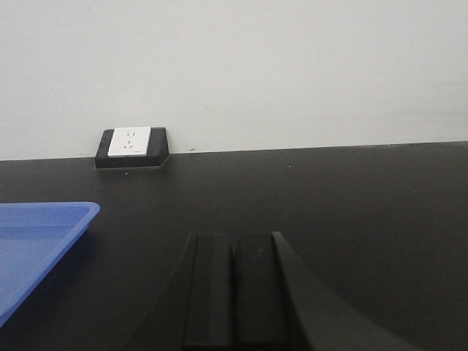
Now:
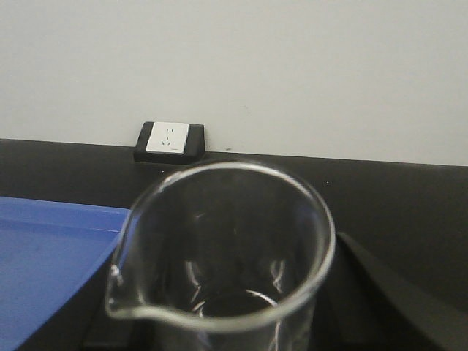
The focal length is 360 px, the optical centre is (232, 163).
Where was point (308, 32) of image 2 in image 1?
[256, 29]
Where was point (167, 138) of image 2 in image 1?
[129, 142]
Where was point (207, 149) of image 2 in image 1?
[170, 151]
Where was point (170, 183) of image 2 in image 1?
moved
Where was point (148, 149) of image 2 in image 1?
[109, 154]
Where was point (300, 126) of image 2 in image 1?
[259, 119]
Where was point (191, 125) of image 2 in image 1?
[152, 128]
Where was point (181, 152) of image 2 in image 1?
[144, 153]
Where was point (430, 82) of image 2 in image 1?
[373, 67]
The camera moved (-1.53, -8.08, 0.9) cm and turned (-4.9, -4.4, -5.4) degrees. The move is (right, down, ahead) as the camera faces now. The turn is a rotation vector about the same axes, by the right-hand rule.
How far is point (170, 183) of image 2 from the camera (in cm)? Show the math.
Match in image 1: it moved, so can't triangulate
Depth ≈ 11.6 cm
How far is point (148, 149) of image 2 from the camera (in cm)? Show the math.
Match in image 1: (109, 154)
Lens distortion: small
Corrected for the turn = (109, 154) rotated by (4.9, 4.4, 5.4) degrees = (141, 114)
Shift in y = 114 − 149 = -35 px
Pixels from centre = 114 − 163 = -49 px
Depth = (focal length × move down − pixels from centre × move ahead) / shift = (360 × (-8.08) − (-49) × 0.9) / (-35) = (-2908.8 − (-44.1)) / (-35) = -2864.7 / (-35) = 81.8 cm
